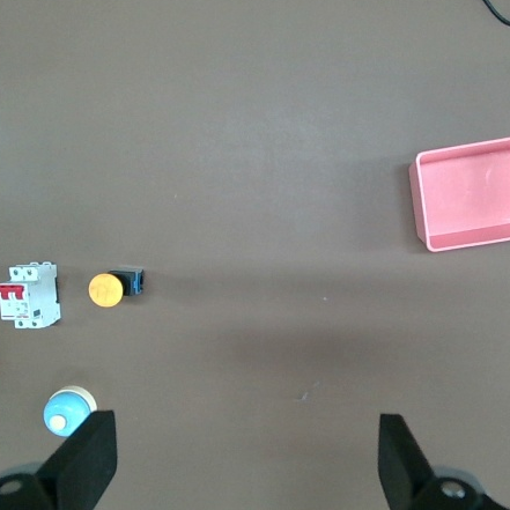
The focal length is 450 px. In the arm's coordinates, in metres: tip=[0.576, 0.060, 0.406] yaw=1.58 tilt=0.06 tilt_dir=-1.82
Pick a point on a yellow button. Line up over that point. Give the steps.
Yellow button: pixel (105, 288)
Spot straight below the gripper: (289, 276)
Error right in the image ≈ -0.206 m
Error up in the image ≈ -0.003 m
Image right, in the arm's axes = (cos(yaw), sin(yaw)) = (cos(1.58), sin(1.58)) = (-0.009, 1.000)
Image up, in the arm's axes = (-sin(yaw), cos(yaw)) = (-1.000, -0.009)
Move = error right × image right + error up × image up = -0.206 × (-0.009, 1.000) + (-0.003) × (-1.000, -0.009) = (0.005, -0.206) m
Goal = tip + move = (0.576, 0.060) + (0.005, -0.206) = (0.581, -0.146) m
Distance to move = √(0.005² + (-0.206)²) = 0.206 m
Lined up before moving (within 0.02 m)? 0.206 ≥ 0.02, so no
